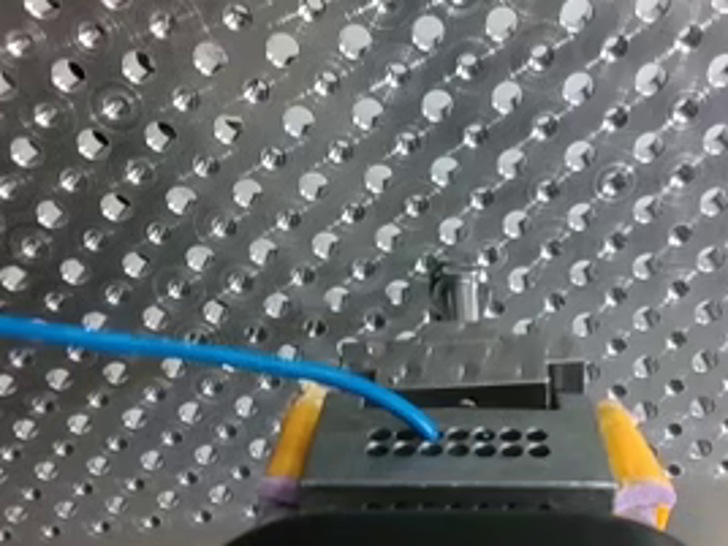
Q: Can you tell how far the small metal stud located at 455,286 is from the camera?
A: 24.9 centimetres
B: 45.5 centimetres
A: A: 24.9 centimetres
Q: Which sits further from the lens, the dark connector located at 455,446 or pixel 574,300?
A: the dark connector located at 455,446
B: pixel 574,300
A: B: pixel 574,300
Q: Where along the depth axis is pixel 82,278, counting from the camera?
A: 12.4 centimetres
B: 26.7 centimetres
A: B: 26.7 centimetres
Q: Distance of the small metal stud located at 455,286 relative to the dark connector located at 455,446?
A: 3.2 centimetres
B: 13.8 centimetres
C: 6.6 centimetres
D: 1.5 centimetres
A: B: 13.8 centimetres
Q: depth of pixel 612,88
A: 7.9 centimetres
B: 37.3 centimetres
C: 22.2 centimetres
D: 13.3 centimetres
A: C: 22.2 centimetres
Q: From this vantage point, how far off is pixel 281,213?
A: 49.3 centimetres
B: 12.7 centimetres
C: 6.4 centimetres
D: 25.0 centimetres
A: D: 25.0 centimetres
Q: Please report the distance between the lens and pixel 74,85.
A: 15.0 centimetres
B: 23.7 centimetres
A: B: 23.7 centimetres
